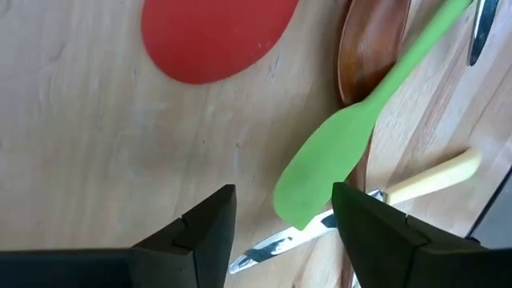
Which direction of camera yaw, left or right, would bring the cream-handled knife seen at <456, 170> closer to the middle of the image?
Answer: Right.
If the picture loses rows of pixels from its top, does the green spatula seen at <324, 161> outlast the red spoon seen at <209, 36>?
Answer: Yes.
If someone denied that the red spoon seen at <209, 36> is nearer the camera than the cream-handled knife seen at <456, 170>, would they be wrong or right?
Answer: Wrong.
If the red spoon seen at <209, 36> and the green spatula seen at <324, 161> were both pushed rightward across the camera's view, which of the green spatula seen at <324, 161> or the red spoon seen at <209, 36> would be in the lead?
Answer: The green spatula.
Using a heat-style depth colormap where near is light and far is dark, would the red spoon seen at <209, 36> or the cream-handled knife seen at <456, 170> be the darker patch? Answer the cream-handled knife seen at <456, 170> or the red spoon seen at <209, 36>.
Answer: The cream-handled knife.
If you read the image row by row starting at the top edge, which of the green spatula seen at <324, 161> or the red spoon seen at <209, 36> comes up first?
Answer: The red spoon.
